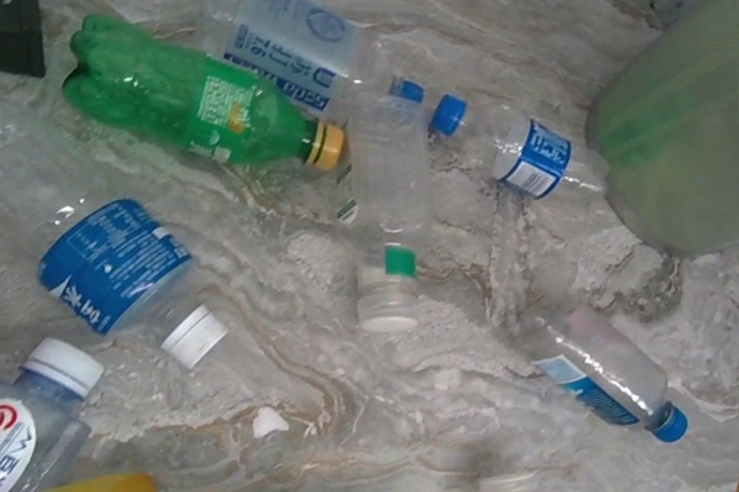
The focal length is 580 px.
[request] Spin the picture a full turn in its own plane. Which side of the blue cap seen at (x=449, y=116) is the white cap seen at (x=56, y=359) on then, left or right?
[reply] left
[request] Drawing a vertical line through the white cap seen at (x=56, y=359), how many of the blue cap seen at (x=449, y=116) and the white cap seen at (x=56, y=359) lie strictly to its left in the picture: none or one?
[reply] none
